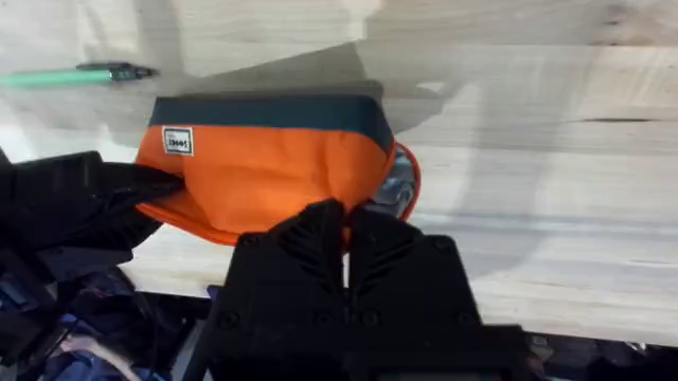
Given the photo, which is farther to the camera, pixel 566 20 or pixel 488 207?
pixel 488 207

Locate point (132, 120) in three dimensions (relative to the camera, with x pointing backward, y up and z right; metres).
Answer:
(-0.359, 0.060, -0.195)

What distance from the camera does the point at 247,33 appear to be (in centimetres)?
28.5

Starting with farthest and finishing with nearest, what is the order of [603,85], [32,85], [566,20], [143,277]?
[143,277] → [32,85] → [603,85] → [566,20]

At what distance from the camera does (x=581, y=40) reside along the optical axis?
0.840 ft

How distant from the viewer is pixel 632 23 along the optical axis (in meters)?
0.244

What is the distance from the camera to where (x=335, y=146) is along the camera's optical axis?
228 millimetres

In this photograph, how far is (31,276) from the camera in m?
0.249

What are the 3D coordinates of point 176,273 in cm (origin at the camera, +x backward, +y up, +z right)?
(-55.3, -12.7, -23.8)

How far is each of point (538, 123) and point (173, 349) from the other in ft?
5.924

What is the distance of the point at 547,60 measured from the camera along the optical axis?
268mm

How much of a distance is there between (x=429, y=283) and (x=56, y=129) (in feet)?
1.351

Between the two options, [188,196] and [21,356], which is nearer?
[188,196]

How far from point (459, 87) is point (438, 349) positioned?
235mm

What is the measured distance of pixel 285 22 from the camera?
27.5 centimetres

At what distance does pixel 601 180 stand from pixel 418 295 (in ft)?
0.969

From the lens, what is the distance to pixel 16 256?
23.6cm

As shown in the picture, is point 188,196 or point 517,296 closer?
point 188,196

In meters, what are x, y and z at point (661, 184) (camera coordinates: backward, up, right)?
(-0.329, 0.000, 0.270)

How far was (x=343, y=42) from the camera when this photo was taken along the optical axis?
279 millimetres

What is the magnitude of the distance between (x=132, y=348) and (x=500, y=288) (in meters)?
1.531

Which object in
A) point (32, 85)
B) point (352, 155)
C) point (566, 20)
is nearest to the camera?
point (352, 155)

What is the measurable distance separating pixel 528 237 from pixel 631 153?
124mm
